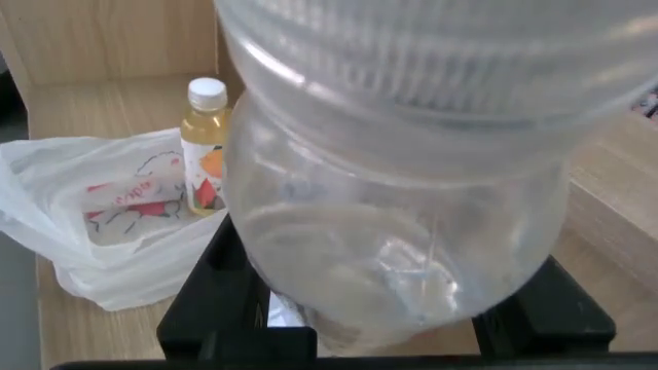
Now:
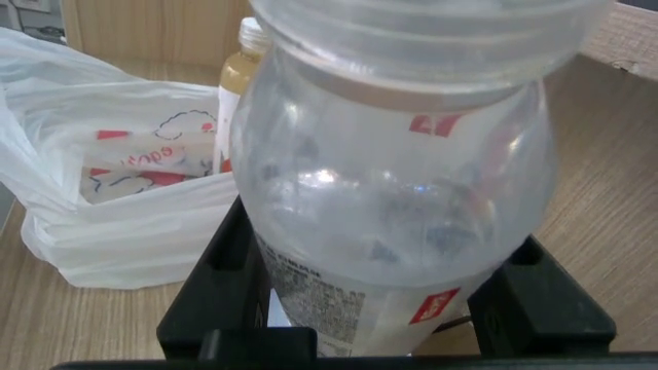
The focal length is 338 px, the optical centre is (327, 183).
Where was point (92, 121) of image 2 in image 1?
[82, 179]
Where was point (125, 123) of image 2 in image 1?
[110, 175]
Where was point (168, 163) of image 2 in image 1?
[149, 195]
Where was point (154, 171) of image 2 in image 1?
[139, 203]
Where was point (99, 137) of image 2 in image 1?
[89, 189]
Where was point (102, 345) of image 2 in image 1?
[140, 347]
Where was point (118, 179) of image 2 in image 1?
[111, 216]
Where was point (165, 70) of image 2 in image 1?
[116, 89]
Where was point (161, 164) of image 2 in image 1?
[144, 197]
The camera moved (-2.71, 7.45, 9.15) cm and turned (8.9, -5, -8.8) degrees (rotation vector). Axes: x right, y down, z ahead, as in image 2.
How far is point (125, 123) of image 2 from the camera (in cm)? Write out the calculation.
In image 1: (110, 175)
Lens distortion: small
Without the rotation = (110, 175) rotated by (-8.9, 5, 8.8) degrees = (149, 197)
Shift in y = 197 - 123 = 74 px
Pixels from centre = 197 - 183 = 14 px
Depth = (focal length · move down - pixels from centre · move ahead) / shift = (338 · 7.45 - 14 · 9.15) / 74 = (2518.1 - 128.1) / 74 = 2390 / 74 = 32.3 cm
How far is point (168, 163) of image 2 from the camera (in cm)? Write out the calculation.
In image 1: (149, 195)
Lens distortion: small
Without the rotation = (149, 195) rotated by (-8.9, 5, 8.8) degrees = (180, 222)
Shift in y = 222 - 163 = 59 px
Pixels from centre = 222 - 183 = 39 px
Depth = (focal length · move down - pixels from centre · move ahead) / shift = (338 · 7.45 - 39 · 9.15) / 59 = (2518.1 - 356.85) / 59 = 2161.25 / 59 = 36.6 cm
